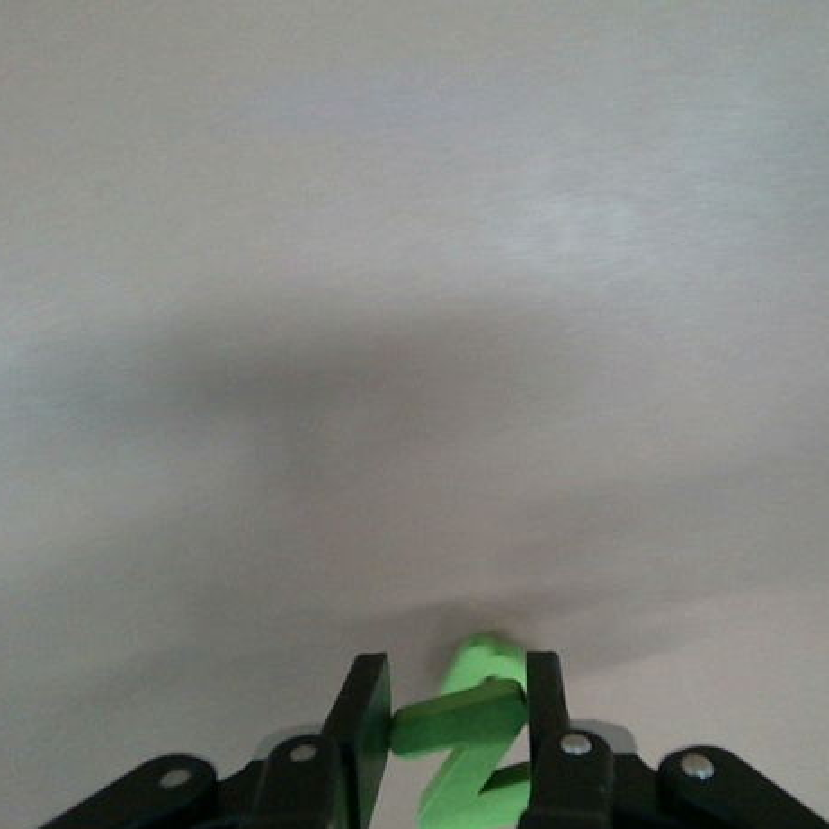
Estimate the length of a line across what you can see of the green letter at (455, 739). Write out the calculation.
Actual size ≈ 2.7 cm
Opposite edges: (390, 741), (516, 738)
Size in pixels = √((516 - 390)² + (741 - 738)²) = 126 px
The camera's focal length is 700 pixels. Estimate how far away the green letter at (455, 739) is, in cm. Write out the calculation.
Depth = focal length · actual size / size in pixels = 700 · 2.7 / 126 = 15.0 cm
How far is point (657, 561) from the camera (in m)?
0.20
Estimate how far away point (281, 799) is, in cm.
9.9
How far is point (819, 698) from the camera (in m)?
0.22
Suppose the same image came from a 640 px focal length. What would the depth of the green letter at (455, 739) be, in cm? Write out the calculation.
Depth = focal length · actual size / size in pixels = 640 · 2.7 / 126 = 13.7 cm
